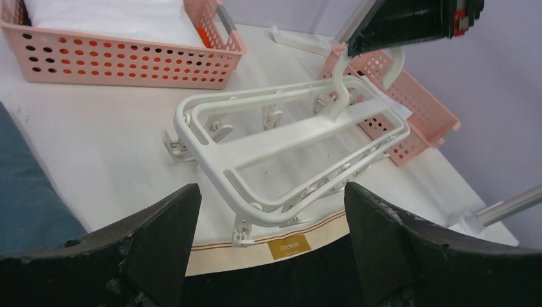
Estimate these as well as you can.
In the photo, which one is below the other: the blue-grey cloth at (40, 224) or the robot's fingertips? The blue-grey cloth at (40, 224).
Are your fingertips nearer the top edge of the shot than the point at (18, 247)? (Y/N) Y.
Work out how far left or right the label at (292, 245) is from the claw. 2.4 cm right.
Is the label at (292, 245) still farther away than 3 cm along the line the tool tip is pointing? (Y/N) Y.
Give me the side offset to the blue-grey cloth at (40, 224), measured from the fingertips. 19.6 cm left.
